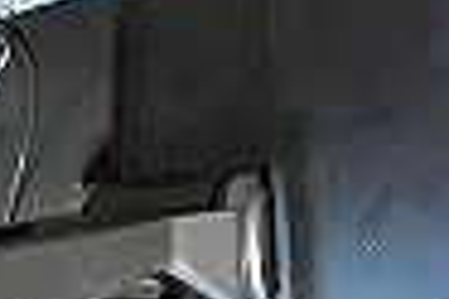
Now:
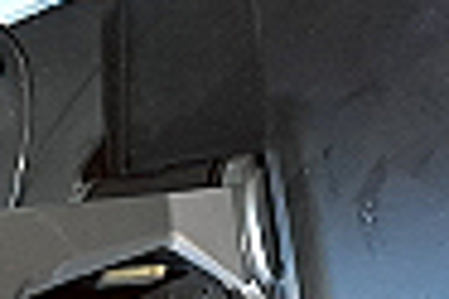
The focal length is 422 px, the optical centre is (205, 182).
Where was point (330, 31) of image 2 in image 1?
[347, 52]
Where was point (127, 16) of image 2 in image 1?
[141, 15]
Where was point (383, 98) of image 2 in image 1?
[395, 126]
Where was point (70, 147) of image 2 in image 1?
[74, 144]
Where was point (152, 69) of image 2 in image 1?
[162, 72]
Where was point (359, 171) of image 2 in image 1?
[364, 197]
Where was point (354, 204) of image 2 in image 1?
[356, 232]
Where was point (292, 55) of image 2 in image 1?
[306, 73]
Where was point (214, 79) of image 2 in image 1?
[225, 88]
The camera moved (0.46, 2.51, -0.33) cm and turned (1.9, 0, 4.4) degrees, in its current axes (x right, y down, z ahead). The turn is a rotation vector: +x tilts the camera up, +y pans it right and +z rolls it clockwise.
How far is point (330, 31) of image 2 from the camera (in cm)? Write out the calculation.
In image 1: (347, 52)
Lens distortion: small
With the camera's turn undone = (347, 52) rotated by (-1.9, 0, -4.4) degrees = (336, 57)
Disparity in y = 57 - 31 = 26 px
Pixels from centre = 57 - 182 = -125 px
Depth = (focal length * move down - pixels from centre * move ahead) / disparity = (422 * 2.51 - (-125) * (-0.33)) / 26 = (1059.22 - 41.25) / 26 = 1017.97 / 26 = 39.2 cm
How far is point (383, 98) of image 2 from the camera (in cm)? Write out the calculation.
In image 1: (395, 126)
Lens distortion: small
With the camera's turn undone = (395, 126) rotated by (-1.9, 0, -4.4) degrees = (390, 126)
Disparity in y = 126 - 98 = 28 px
Pixels from centre = 126 - 182 = -56 px
Depth = (focal length * move down - pixels from centre * move ahead) / disparity = (422 * 2.51 - (-56) * (-0.33)) / 28 = (1059.22 - 18.48) / 28 = 1040.74 / 28 = 37.2 cm
